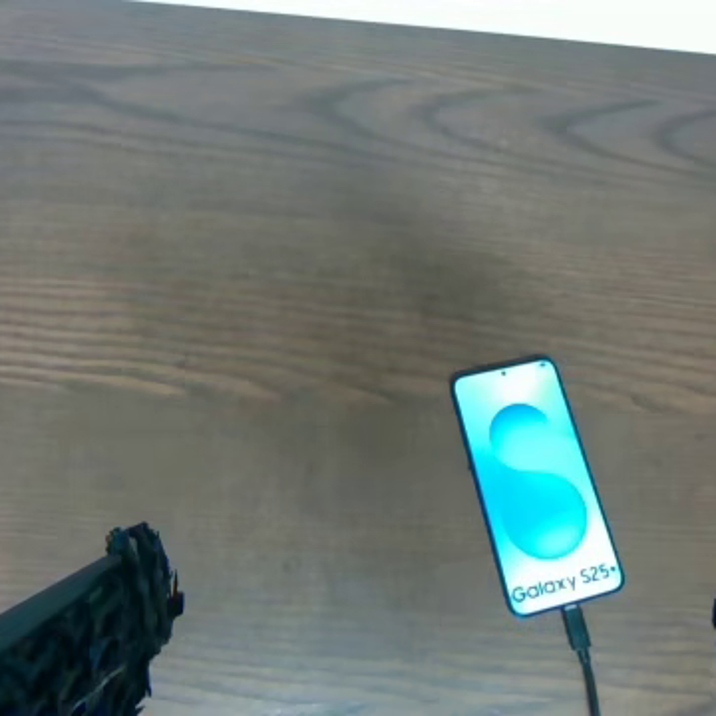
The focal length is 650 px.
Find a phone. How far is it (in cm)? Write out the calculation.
Position in the image: (561, 569)
Endpoints: (503, 364), (569, 603)
Apparent span = sqrt((569 - 503)**2 + (603 - 364)**2) = 248 px
True span ~ 15.9 cm
Distance from the camera = focal length * true span / apparent span = 650 * 15.9 / 248 = 41.7 cm
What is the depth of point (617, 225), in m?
0.513
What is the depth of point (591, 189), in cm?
52.4
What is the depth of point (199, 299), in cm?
45.2
